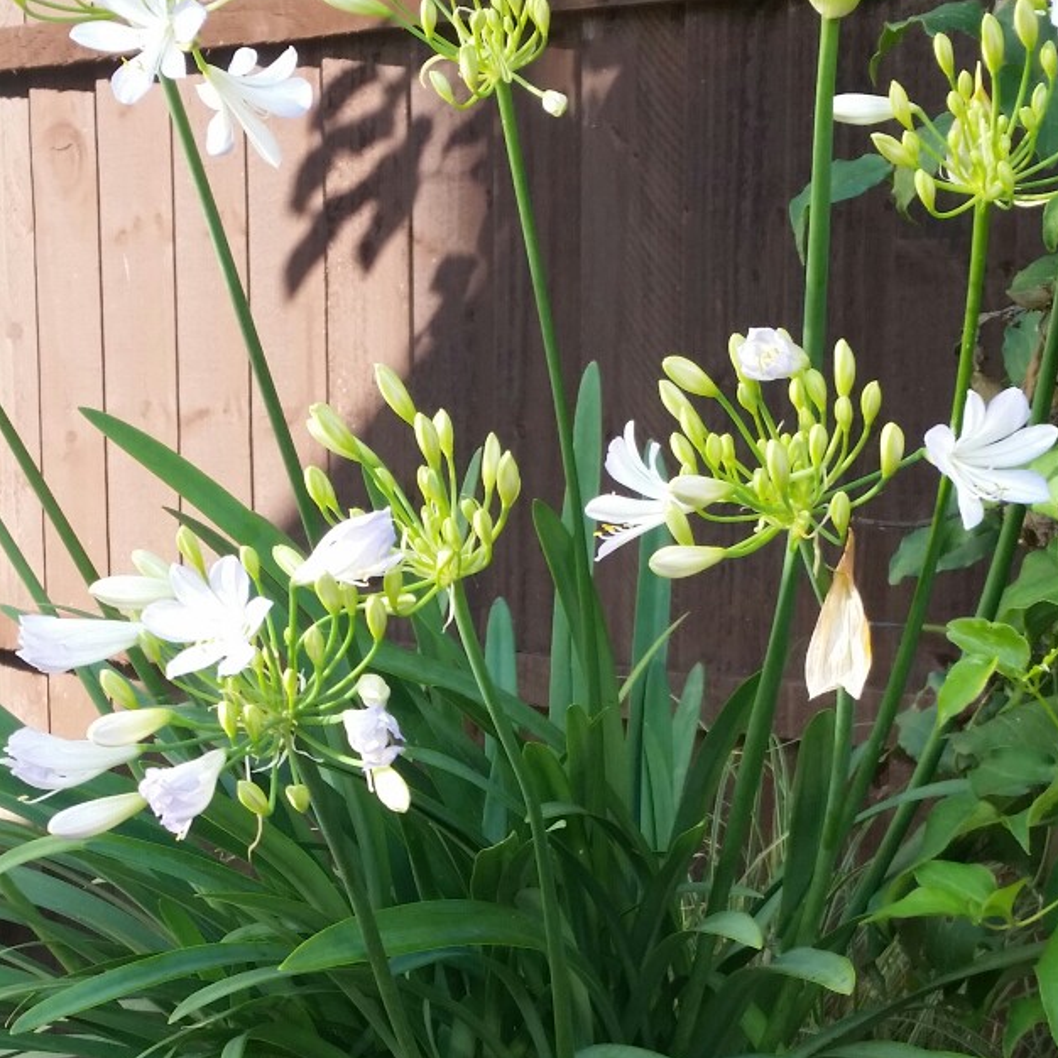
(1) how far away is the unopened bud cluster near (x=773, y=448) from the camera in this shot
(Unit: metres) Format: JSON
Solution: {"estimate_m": 1.51}
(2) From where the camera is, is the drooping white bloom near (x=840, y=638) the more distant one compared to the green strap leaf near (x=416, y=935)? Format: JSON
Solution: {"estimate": false}
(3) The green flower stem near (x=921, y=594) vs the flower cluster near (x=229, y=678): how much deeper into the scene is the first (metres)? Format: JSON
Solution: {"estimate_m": 0.27}
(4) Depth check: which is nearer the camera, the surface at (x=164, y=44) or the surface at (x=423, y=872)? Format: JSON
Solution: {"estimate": "surface at (x=164, y=44)"}
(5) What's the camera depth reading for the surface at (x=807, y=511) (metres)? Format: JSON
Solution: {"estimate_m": 1.55}
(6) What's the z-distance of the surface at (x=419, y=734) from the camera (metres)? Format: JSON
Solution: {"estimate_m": 2.09}
